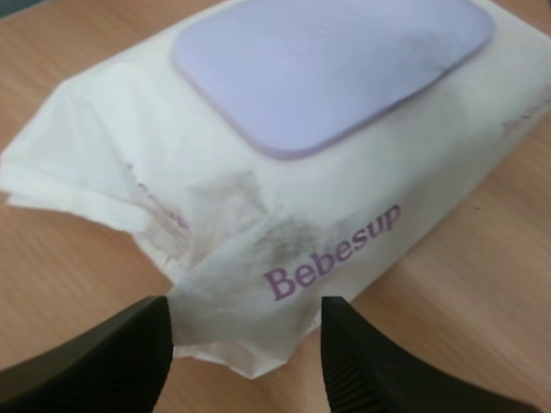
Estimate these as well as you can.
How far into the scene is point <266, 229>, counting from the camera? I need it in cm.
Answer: Close to 11 centimeters.
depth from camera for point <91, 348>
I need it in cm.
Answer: About 8 centimeters from the camera.
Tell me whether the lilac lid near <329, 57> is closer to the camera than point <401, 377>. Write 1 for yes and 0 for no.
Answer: 0
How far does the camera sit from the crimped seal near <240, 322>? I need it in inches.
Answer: The camera is 5 inches from the crimped seal near <240, 322>.
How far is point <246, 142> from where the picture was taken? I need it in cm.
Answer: Depth: 12 centimeters.
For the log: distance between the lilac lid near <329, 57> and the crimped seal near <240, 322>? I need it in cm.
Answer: Roughly 10 centimeters.
